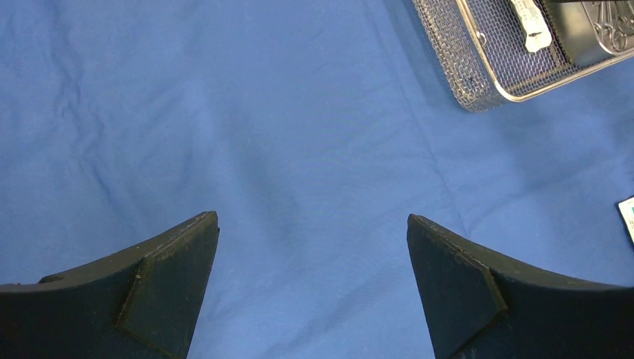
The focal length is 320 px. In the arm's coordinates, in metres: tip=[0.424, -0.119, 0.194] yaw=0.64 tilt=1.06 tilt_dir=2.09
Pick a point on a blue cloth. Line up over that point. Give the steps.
Blue cloth: pixel (265, 111)
Going straight down, the gripper lands at: (277, 229)
Error right in the picture ≈ -0.016 m
Error up in the picture ≈ 0.116 m
Picture right, in the arm's axes = (cos(yaw), sin(yaw)) = (cos(0.64), sin(0.64)) = (0.802, 0.597)
Picture up, in the arm's axes = (-sin(yaw), cos(yaw)) = (-0.597, 0.802)
Move = error right * picture right + error up * picture up = -0.016 * (0.802, 0.597) + 0.116 * (-0.597, 0.802) = (-0.082, 0.083) m
Goal = tip + move = (0.424, -0.119) + (-0.082, 0.083) = (0.342, -0.036) m
Length of the move = sqrt((-0.082)^2 + 0.083^2) = 0.117 m
Lined up before moving (within 0.02 m)? 0.117 >= 0.02, so no
